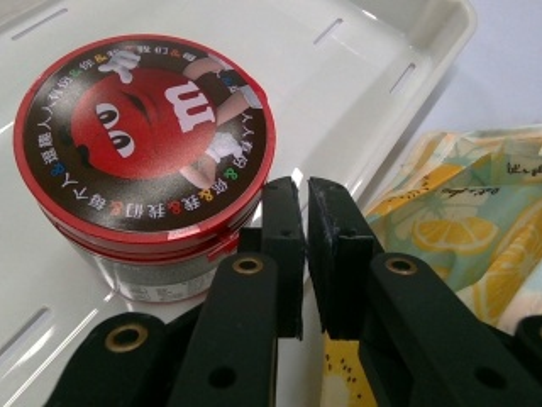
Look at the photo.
At what distance from the camera does pixel x=129, y=66 appear? 9.7 cm
what depth is pixel x=248, y=111 at 9.9 cm
Depth estimate for pixel x=2, y=192, please. 15.4 cm
Depth of pixel x=61, y=85 from the viewer? 9.2 cm
Say the depth of pixel x=241, y=282. 6.8 cm
nearer the camera? pixel x=409, y=307 or pixel x=124, y=89 pixel x=409, y=307
Find the real distance, not the image one, between pixel x=61, y=85 and pixel x=2, y=192. 9.1 cm
